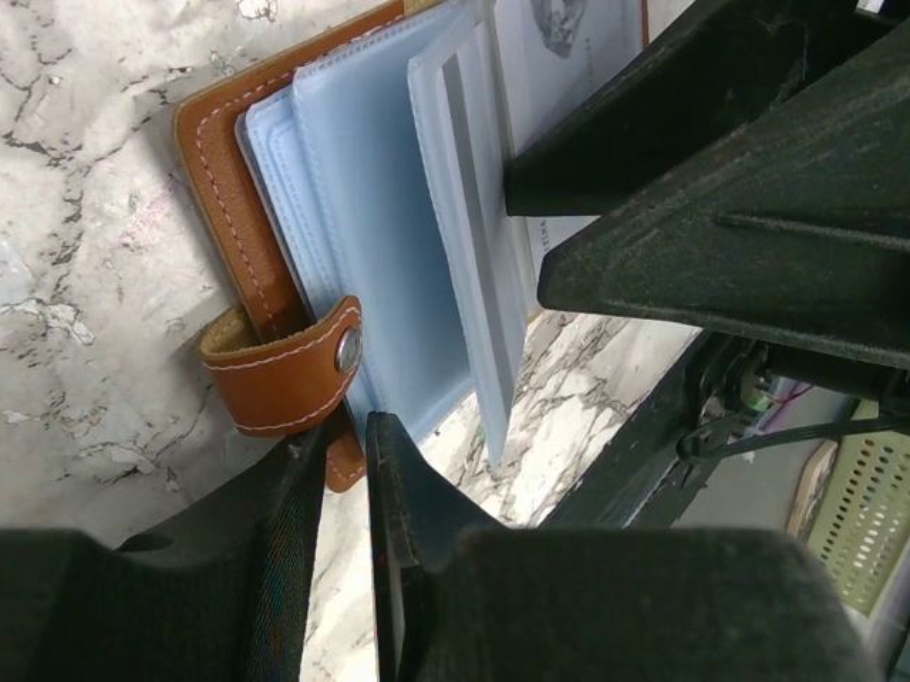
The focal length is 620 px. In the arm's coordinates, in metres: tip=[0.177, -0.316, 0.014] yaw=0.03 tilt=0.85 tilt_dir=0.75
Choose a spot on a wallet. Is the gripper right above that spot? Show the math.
Wallet: at (349, 145)
Where the gripper would land: (344, 425)
Error right in the picture ≈ -0.003 m
Error up in the picture ≈ 0.065 m
Picture right, in the arm's axes = (cos(yaw), sin(yaw)) = (cos(0.03), sin(0.03)) = (1.000, 0.030)
Picture up, in the arm's axes = (-sin(yaw), cos(yaw)) = (-0.030, 1.000)
Move = error right × picture right + error up × picture up = -0.003 × (1.000, 0.030) + 0.065 × (-0.030, 1.000) = (-0.005, 0.065) m
Target = tip + move = (0.177, -0.316) + (-0.005, 0.065) = (0.172, -0.251) m
Distance to move = √((-0.005)² + 0.065²) = 0.065 m
Lined up (within 0.02 m)? 0.065 ≥ 0.02, so no
